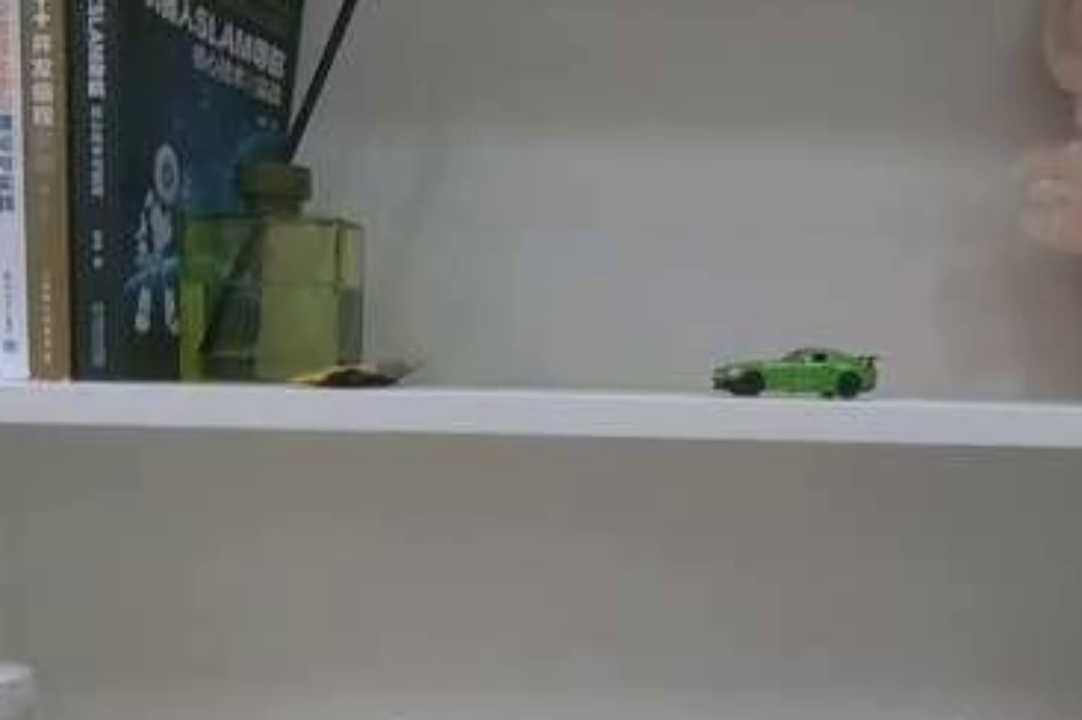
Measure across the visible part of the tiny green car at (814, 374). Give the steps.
Physical span ≈ 8.3 cm
Endpoints: (711, 374), (877, 374)
Apparent span = 877 - 711 = 166 px
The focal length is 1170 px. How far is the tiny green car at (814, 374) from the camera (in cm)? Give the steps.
Depth = focal length · physical span / apparent span = 1170 · 8.3 / 166 = 58.5 cm
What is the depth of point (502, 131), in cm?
73.7
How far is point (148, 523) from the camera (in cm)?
75.6
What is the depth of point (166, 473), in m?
0.75
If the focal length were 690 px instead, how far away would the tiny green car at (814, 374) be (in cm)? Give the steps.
Depth = focal length · physical span / apparent span = 690 · 8.3 / 166 = 34.5 cm
